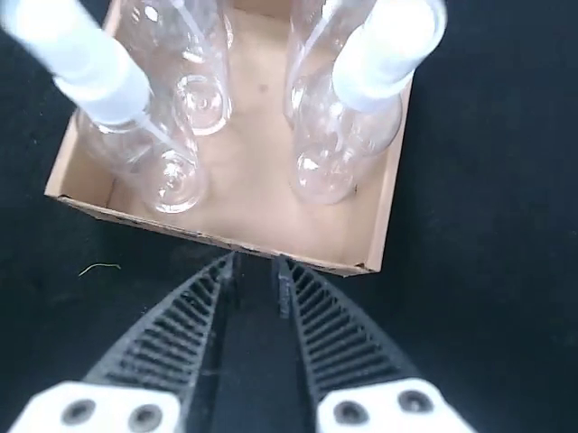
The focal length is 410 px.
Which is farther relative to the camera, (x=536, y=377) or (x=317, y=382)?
(x=536, y=377)

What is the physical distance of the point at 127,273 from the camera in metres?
0.234

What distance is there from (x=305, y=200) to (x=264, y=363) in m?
0.095

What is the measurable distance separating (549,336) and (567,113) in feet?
0.475

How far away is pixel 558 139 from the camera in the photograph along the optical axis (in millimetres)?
266

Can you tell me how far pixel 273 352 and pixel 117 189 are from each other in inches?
5.12

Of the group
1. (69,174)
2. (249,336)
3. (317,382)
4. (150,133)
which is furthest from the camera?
(249,336)

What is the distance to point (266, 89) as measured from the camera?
0.850 ft

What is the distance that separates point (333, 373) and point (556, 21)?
0.313 metres

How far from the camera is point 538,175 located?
0.258 m

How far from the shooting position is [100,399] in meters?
0.076

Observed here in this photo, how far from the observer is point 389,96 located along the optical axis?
0.442 feet

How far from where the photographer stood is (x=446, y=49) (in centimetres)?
27.3

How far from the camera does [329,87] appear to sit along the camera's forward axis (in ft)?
0.487

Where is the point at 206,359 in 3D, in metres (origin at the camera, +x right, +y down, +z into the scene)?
(-0.018, 0.034, 0.094)

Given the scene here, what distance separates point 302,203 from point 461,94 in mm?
127

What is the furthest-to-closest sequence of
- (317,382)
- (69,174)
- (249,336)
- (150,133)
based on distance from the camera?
1. (249,336)
2. (69,174)
3. (150,133)
4. (317,382)

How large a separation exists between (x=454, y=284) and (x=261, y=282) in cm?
11.3

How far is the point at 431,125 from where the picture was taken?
261 mm

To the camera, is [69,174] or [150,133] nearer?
[150,133]

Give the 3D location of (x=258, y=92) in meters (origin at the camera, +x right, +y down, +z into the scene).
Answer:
(-0.016, -0.075, 0.258)

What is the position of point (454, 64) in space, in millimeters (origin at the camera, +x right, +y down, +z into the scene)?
(112, -97, 270)
